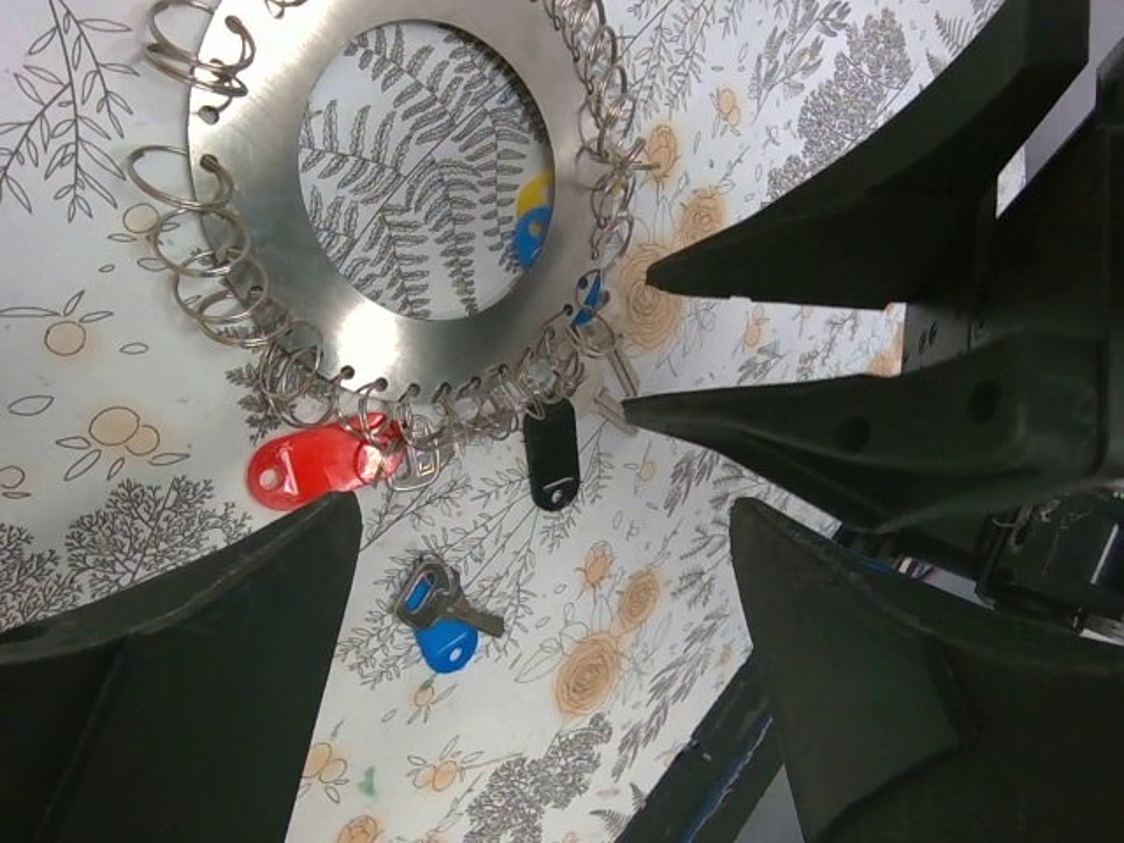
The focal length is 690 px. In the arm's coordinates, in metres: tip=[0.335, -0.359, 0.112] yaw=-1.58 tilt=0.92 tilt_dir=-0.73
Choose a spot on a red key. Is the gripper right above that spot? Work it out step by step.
Red key: at (302, 466)
Where the gripper would land: (359, 434)
Offset right in the image: about -0.018 m
Offset up in the image: about -0.007 m
Image right, in the arm's axes = (cos(yaw), sin(yaw)) = (cos(-1.58), sin(-1.58)) = (-0.009, -1.000)
Image up, in the arm's axes = (-sin(yaw), cos(yaw)) = (1.000, -0.009)
Move = offset right * image right + offset up * image up = -0.018 * (-0.009, -1.000) + (-0.007) * (1.000, -0.009) = (-0.007, 0.018) m
Target = tip + move = (0.335, -0.359) + (-0.007, 0.018) = (0.328, -0.341) m
Distance to move = sqrt((-0.007)^2 + 0.018^2) = 0.019 m
Lined up (within 0.02 m)? 0.019 < 0.02, so yes
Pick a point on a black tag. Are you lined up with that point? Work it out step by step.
Black tag: at (548, 438)
Where the gripper would land: (359, 434)
Offset right in the image: about 0.075 m
Offset up in the image: about -0.013 m
Image right, in the arm's axes = (cos(yaw), sin(yaw)) = (cos(-1.58), sin(-1.58)) = (-0.009, -1.000)
Image up, in the arm's axes = (-sin(yaw), cos(yaw)) = (1.000, -0.009)
Move = offset right * image right + offset up * image up = 0.075 * (-0.009, -1.000) + (-0.013) * (1.000, -0.009) = (-0.014, -0.075) m
Target = tip + move = (0.335, -0.359) + (-0.014, -0.075) = (0.321, -0.434) m
Distance to move = sqrt((-0.014)^2 + (-0.075)^2) = 0.076 m
Lined up (within 0.02 m)? 0.076 >= 0.02, so no
